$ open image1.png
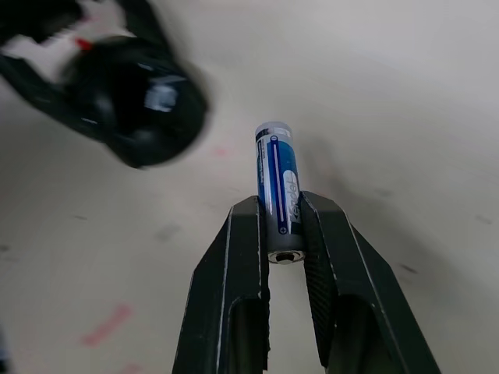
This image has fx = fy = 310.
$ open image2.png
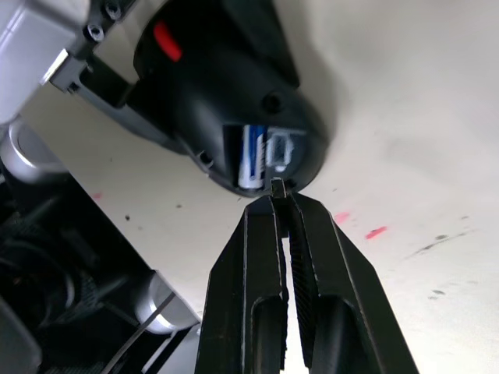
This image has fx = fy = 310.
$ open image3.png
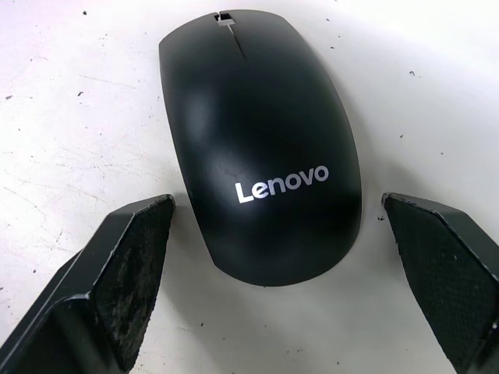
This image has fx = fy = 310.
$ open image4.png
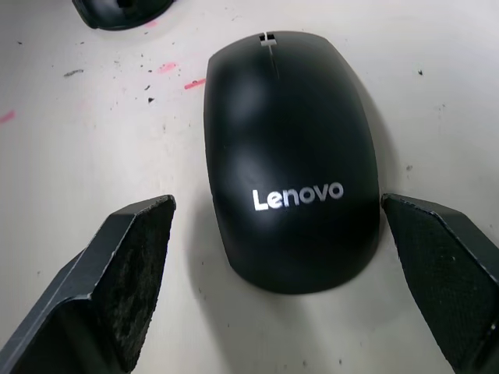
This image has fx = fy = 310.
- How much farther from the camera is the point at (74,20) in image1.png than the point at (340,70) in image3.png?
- 5.6 cm
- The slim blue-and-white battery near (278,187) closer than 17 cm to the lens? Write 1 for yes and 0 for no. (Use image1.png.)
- 1
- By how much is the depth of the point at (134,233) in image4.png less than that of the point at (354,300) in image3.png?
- 2.0 cm
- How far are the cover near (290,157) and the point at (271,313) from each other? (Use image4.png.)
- about 4.8 cm
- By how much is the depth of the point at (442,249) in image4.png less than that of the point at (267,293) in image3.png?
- 2.4 cm
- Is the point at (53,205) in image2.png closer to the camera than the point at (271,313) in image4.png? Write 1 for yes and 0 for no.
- 0
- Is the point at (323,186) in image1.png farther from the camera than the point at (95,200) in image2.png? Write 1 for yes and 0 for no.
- 0
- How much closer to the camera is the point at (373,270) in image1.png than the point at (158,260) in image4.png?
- 2.4 cm
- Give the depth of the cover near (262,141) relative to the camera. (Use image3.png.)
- about 8.9 cm
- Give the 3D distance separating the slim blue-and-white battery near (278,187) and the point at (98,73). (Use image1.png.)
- about 12.0 cm
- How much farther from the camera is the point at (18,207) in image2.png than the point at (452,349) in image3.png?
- 26.7 cm
